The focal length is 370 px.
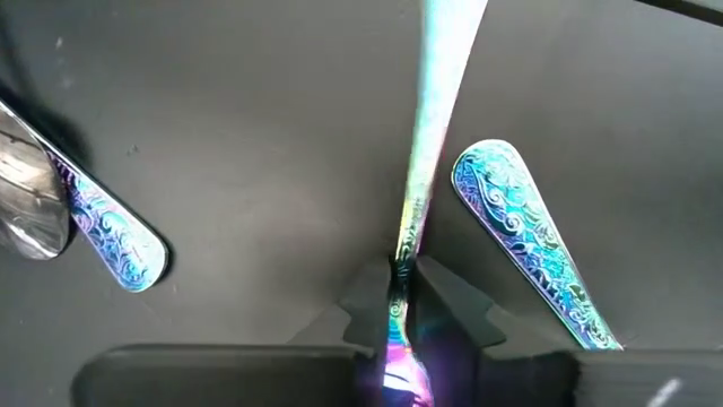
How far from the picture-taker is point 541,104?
114 millimetres

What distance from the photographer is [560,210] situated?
0.113 m

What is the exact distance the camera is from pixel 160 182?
0.128m

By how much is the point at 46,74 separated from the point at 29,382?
0.370 ft

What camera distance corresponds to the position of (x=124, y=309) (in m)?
0.129

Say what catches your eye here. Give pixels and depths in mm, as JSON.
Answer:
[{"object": "iridescent spoon", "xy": [435, 124], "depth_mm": 110}]

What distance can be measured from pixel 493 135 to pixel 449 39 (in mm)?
32

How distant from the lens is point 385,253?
120 millimetres

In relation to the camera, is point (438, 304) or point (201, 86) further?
point (201, 86)

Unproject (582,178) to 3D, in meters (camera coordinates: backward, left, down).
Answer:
(-0.113, -0.068, -0.009)

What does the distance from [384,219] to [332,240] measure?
18 mm

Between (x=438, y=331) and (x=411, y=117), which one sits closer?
(x=438, y=331)

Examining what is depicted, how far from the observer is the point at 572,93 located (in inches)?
4.44

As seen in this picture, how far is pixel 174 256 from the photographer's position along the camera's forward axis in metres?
0.127

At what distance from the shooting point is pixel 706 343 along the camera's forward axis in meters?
0.110

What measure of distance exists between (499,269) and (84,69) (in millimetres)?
161

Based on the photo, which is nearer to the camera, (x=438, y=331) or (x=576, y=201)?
(x=438, y=331)

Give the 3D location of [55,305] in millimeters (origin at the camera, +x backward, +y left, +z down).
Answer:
(-132, 113, 36)
